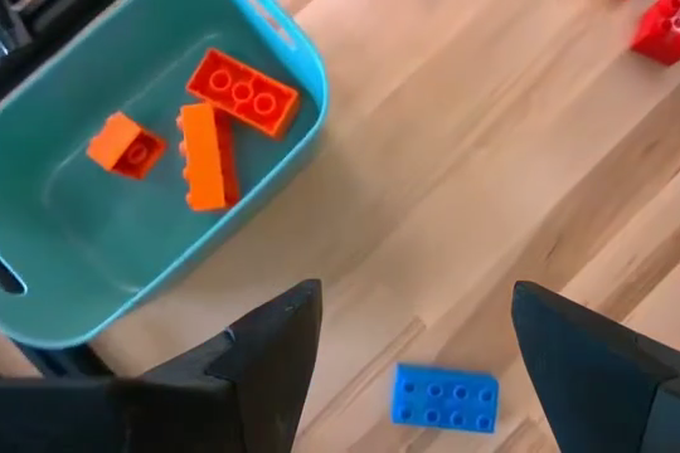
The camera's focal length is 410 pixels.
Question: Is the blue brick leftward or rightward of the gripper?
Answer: Right

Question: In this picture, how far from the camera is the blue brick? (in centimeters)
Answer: ~26.1 cm

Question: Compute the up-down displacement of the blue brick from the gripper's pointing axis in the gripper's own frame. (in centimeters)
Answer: Down: 13.5 cm

